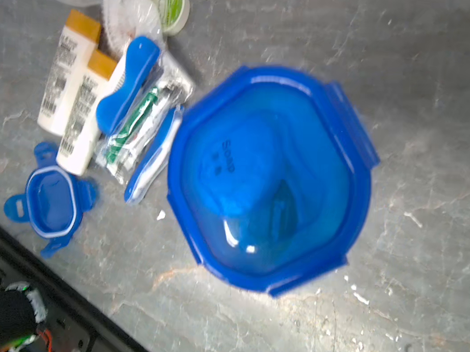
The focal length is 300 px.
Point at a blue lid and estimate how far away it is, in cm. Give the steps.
Pixel: (273, 153)
Endpoints: (171, 157), (369, 201)
Size in pixels = sqrt((369 - 171)^2 + (201 - 157)^2) = 203 px
Actual size: about 8.3 cm
Depth = focal length * actual size / size in pixels = 300 * 8.3 / 203 = 12.3 cm
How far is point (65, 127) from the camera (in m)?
0.32
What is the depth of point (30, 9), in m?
0.35
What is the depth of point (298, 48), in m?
0.25
